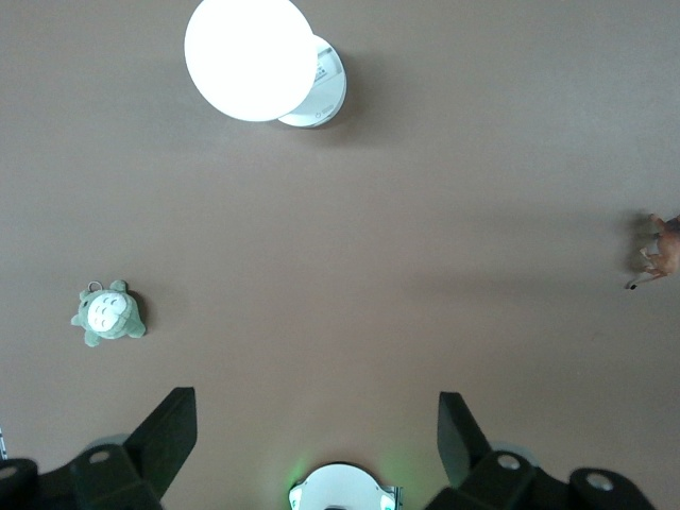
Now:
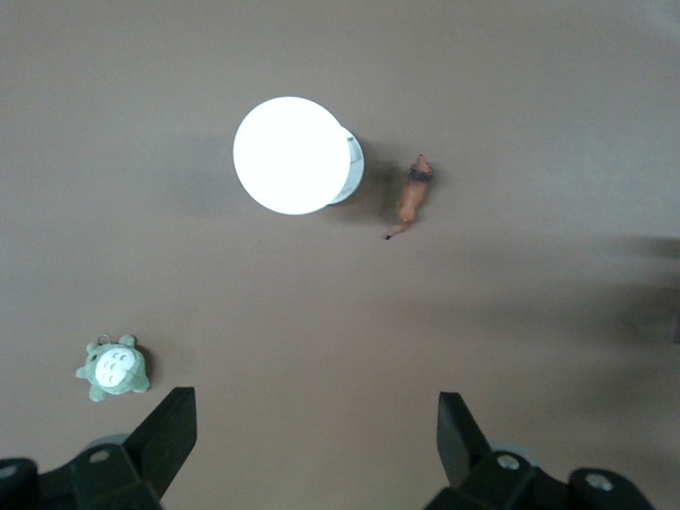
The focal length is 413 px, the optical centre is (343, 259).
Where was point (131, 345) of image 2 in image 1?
[122, 290]
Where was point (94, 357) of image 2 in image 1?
[85, 303]
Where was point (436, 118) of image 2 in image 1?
[423, 23]
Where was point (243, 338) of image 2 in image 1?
[234, 277]
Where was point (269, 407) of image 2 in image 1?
[265, 346]
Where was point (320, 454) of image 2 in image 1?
[320, 390]
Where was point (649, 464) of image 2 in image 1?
[658, 387]
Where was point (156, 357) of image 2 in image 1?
[149, 302]
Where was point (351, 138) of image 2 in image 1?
[329, 49]
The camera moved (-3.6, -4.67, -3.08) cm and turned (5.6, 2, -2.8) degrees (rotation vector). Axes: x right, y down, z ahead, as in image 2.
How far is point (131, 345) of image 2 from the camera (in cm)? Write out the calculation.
In image 1: (122, 290)
Lens distortion: small
Corrected for the turn = (122, 290) rotated by (-5.6, -2, 2.8) degrees = (98, 320)
Shift in x = 98 − 131 = -33 px
Pixels from centre = 98 − 343 = -245 px
Depth = (focal length × move right − pixels from centre × move ahead) ÷ shift = (413 × (-3.6) − (-245) × (-3.08)) ÷ (-33) = (-1486.8 − 754.6) ÷ (-33) = -2241.4 ÷ (-33) = 67.9 cm
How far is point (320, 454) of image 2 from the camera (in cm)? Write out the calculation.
In image 1: (320, 390)
Lens distortion: small
Corrected for the turn = (320, 390) rotated by (-5.6, -2, 2.8) degrees = (297, 435)
Shift in x = 297 − 320 = -23 px
Pixels from centre = 297 − 343 = -46 px
Depth = (focal length × move right − pixels from centre × move ahead) ÷ shift = (413 × (-3.6) − (-46) × (-3.08)) ÷ (-23) = (-1486.8 − 141.68) ÷ (-23) = -1628.48 ÷ (-23) = 70.8 cm
